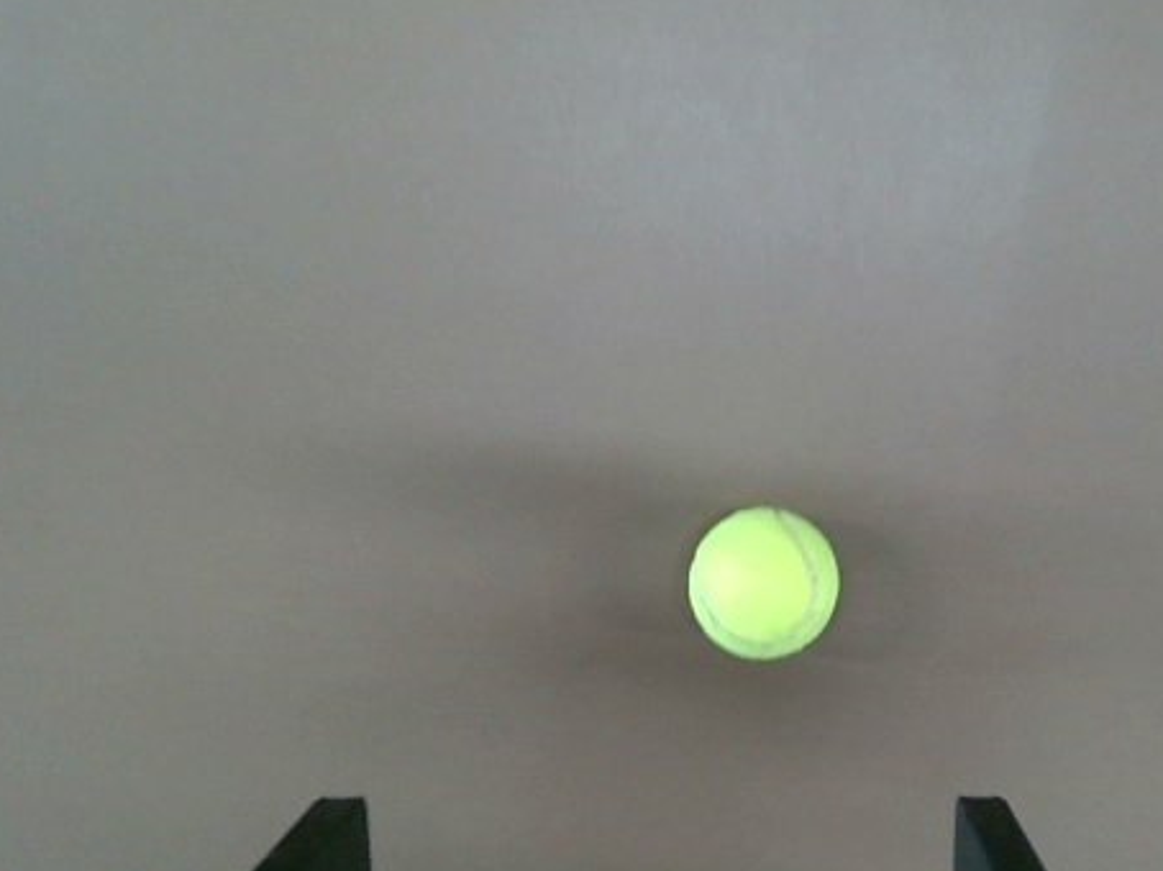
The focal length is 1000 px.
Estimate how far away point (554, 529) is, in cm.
47.4
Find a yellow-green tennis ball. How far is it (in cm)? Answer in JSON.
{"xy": [762, 569], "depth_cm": 42.2}
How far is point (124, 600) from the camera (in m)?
0.483
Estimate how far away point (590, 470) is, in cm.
46.9
